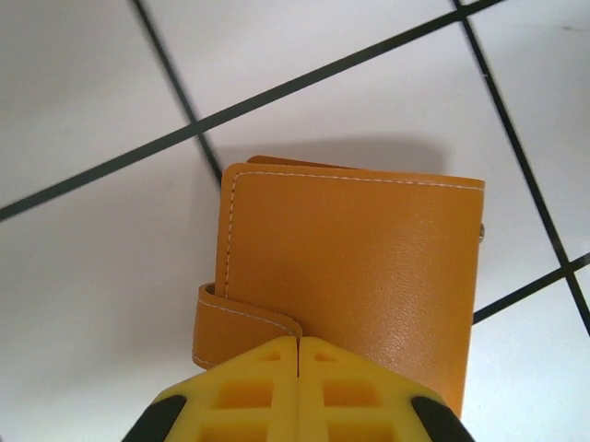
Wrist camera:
Which is at less depth: the folded card holder at 354,268 or the surface at 554,203? Tell me briefly. It looks like the folded card holder at 354,268 is nearer.
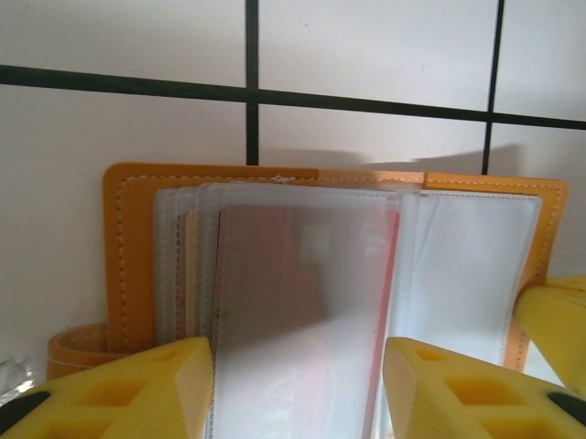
Which is at less depth: the surface at 70,245 or the surface at 504,283? Tell me briefly. It looks like the surface at 70,245 is nearer.
